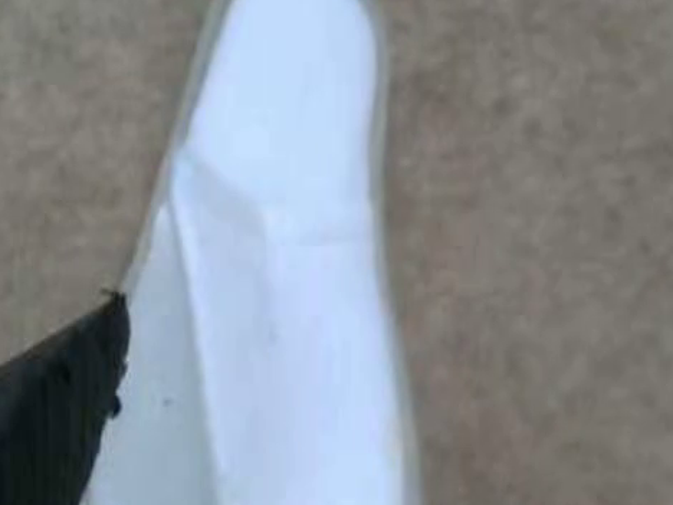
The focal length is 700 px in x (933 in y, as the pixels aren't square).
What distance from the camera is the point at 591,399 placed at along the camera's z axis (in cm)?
25.1

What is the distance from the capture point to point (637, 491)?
0.233m

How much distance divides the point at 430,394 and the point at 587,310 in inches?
2.94

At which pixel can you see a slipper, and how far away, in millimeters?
(268, 384), 216 millimeters

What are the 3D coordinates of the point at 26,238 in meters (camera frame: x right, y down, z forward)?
(-0.116, -0.004, 0.263)

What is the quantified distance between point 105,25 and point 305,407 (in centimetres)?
19.0

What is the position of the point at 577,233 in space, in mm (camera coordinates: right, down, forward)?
(103, -6, 293)

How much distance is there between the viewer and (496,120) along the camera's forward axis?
1.062ft

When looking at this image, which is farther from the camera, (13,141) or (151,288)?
(13,141)

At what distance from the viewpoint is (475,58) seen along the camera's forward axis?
0.345 meters

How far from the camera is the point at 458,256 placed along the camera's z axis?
0.916 feet

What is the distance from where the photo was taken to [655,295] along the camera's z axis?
27.9 cm

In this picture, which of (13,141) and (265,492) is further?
(13,141)

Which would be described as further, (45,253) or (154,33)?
(154,33)

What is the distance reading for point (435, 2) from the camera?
1.199ft

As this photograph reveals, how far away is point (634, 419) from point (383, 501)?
10.7 centimetres

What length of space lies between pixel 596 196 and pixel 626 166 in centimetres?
2.5

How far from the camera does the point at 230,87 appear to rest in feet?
0.908
